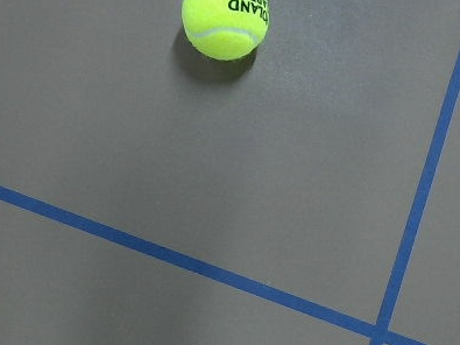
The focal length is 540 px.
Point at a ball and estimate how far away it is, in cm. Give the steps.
Pixel: (224, 5)
Edges: (182, 14), (268, 14)
Size in the image = 268 − 182 = 86 px
Physical size ≈ 6.5 cm
Distance from the camera = focal length × physical size ÷ size in the image = 540 × 6.5 ÷ 86 = 40.8 cm
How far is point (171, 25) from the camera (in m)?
0.45
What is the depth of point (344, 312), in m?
0.42
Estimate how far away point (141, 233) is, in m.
0.42
